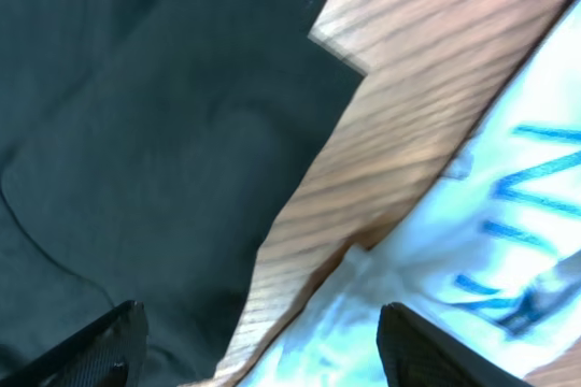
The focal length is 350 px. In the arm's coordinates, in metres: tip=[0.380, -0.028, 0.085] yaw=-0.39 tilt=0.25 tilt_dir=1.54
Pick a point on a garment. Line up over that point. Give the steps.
Garment: at (491, 261)
Spot straight below the gripper: (277, 225)
Gap right in the image ≈ 0.096 m
Gap up in the image ≈ -0.006 m
Image right, in the arm's axes = (cos(yaw), sin(yaw)) = (cos(-0.39), sin(-0.39)) = (0.925, -0.380)
Image up, in the arm's axes = (-sin(yaw), cos(yaw)) = (0.380, 0.925)
Move = gap right × image right + gap up × image up = 0.096 × (0.925, -0.380) + (-0.006) × (0.380, 0.925) = (0.087, -0.042) m
Goal = tip + move = (0.380, -0.028) + (0.087, -0.042) = (0.467, -0.070) m
Length of the move = √(0.087² + (-0.042)²) = 0.097 m
Lined up before moving (within 0.02 m)? 0.097 ≥ 0.02, so no
